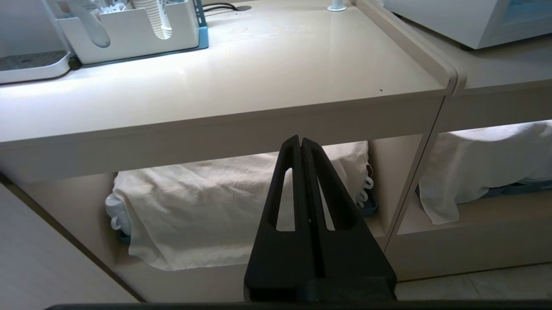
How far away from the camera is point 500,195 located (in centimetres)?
89.0

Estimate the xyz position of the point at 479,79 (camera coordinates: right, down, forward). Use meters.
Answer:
(0.360, -0.141, 0.494)

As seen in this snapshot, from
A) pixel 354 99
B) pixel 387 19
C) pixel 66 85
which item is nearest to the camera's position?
pixel 354 99

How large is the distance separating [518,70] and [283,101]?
1.416 feet

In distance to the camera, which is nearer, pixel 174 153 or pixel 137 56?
pixel 174 153

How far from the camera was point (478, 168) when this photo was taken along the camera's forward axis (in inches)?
30.91

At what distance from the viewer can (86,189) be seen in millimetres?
733

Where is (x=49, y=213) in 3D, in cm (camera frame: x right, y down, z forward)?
(-49.2, 11.9, 60.8)

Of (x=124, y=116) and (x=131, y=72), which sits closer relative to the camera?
(x=124, y=116)

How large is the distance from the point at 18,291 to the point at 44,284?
81mm

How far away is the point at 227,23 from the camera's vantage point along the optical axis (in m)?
0.801

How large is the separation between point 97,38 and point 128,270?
0.629m

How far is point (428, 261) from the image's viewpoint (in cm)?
98.1

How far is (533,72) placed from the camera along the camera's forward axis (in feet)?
1.625

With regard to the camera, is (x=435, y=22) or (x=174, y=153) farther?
(x=435, y=22)

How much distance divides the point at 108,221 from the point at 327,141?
0.679 m

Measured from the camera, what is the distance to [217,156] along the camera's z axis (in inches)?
20.76

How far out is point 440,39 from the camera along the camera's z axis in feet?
2.021

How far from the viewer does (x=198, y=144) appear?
500 mm

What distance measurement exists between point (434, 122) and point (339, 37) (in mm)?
297

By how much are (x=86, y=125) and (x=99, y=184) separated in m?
0.391

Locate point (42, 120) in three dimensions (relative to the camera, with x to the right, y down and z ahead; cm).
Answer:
(-41.5, -6.7, 49.6)

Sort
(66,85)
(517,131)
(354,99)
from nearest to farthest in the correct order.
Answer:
(354,99)
(66,85)
(517,131)
